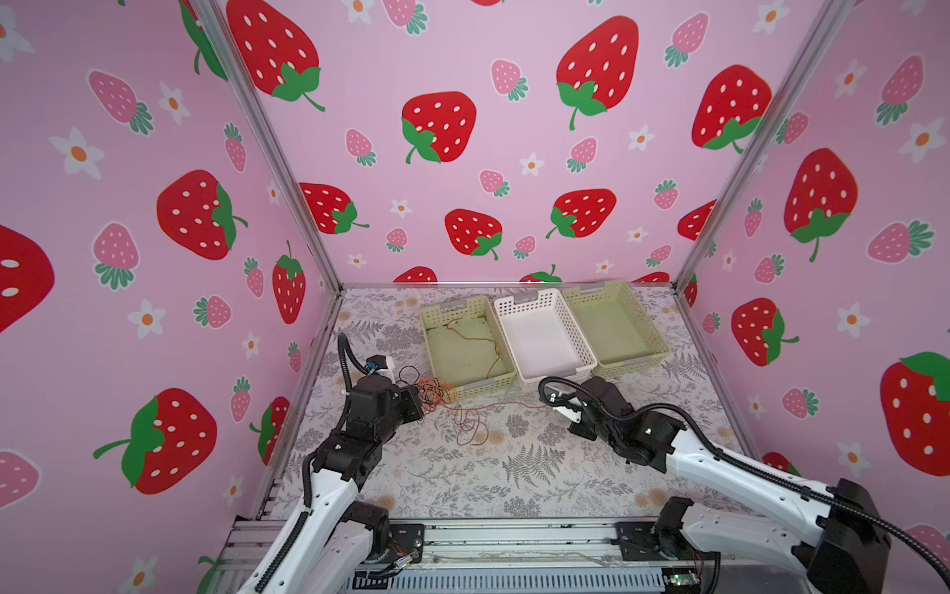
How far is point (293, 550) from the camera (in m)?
0.445
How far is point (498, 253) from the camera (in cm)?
117.9
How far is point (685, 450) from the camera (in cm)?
52.8
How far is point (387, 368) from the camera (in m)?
0.718
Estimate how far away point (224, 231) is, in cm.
74.7
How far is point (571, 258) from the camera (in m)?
1.190
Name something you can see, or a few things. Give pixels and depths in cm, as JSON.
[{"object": "white perforated basket", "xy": [543, 341], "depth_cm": 108.1}]
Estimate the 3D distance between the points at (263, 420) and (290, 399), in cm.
13.1
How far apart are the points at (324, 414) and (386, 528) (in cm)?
38.2
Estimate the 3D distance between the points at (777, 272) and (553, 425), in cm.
64.3
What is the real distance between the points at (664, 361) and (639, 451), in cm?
55.3
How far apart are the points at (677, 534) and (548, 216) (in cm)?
82.8
